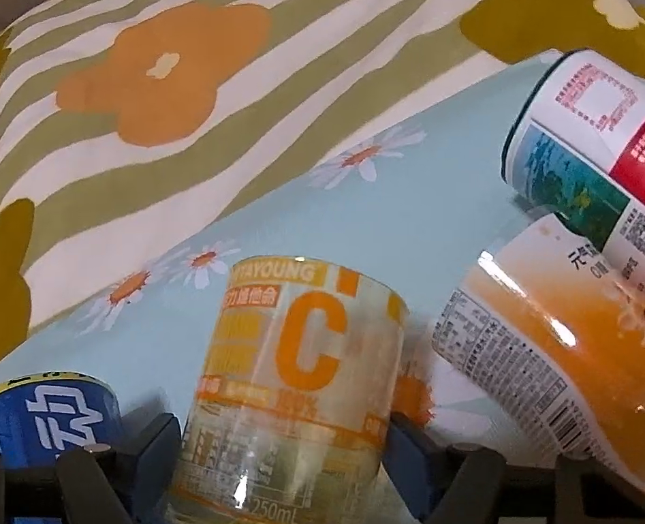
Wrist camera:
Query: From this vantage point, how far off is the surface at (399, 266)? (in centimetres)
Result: Roughly 19.6 cm.
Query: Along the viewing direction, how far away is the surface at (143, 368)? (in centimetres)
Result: 20.2 cm or so.
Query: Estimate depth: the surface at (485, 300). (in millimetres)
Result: Estimated at 126 mm.
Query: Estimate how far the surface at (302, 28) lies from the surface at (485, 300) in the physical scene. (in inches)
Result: About 20.6 in apart.
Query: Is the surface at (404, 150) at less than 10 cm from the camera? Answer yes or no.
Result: no
